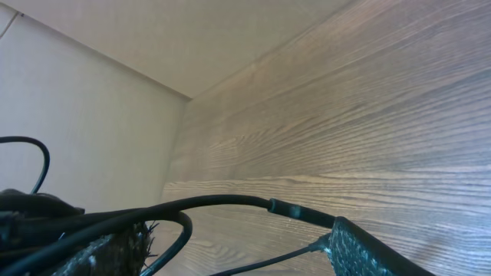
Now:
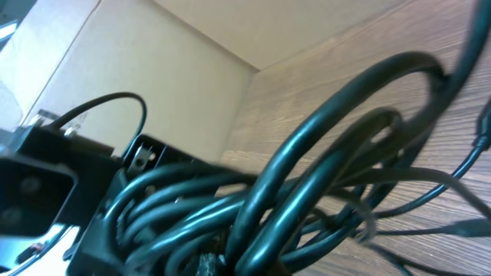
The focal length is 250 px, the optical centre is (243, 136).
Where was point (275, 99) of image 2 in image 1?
[208, 125]
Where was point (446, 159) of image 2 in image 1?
[352, 164]
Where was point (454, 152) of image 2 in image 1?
[357, 156]
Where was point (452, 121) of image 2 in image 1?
[352, 129]
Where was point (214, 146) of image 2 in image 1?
[153, 180]
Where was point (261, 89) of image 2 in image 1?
[195, 117]
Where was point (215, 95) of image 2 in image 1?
[149, 128]
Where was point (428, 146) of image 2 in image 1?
[338, 153]
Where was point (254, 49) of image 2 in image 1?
[183, 79]
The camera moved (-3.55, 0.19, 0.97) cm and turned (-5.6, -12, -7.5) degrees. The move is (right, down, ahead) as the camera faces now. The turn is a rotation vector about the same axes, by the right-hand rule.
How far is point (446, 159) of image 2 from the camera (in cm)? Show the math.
In image 1: (352, 164)
Lens distortion: small
Without the rotation = (352, 164) rotated by (5.6, 12, 7.5) degrees = (416, 161)
Shift in x = 416 - 446 = -30 px
Pixels from centre = 416 - 243 = 173 px
Depth = (focal length * move right - pixels from centre * move ahead) / shift = (250 * (-3.55) - 173 * 0.97) / (-30) = (-887.5 - 167.81) / (-30) = -1055.31 / (-30) = 35.2 cm
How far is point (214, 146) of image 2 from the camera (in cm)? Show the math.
In image 1: (153, 180)
Lens distortion: small
Without the rotation = (153, 180) rotated by (5.6, 12, 7.5) degrees = (206, 145)
Shift in x = 206 - 214 = -8 px, too small to triangulate
Depth by eye ~ 107.0 cm
